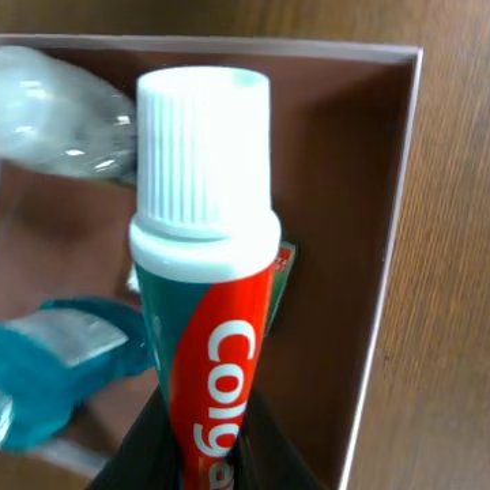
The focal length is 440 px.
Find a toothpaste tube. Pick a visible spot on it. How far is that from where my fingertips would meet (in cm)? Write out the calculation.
Where the fingertips would meet: pixel (206, 402), depth ≈ 9.5 cm
Toothpaste tube: pixel (204, 223), depth ≈ 5.6 cm
Ahead = object depth − fingertip depth = 5.6 − 9.5 = -3.9 cm
Right of the fingertips ≈ 0.0 cm
Down from the fingertips ≈ -3.7 cm
Total distance = √(ahead² + right² + down²) = √((-3.9)² + 0.0² + (-3.7)²) = 5.4 cm
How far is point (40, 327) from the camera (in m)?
0.21
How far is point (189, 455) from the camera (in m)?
0.07
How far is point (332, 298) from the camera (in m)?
0.25
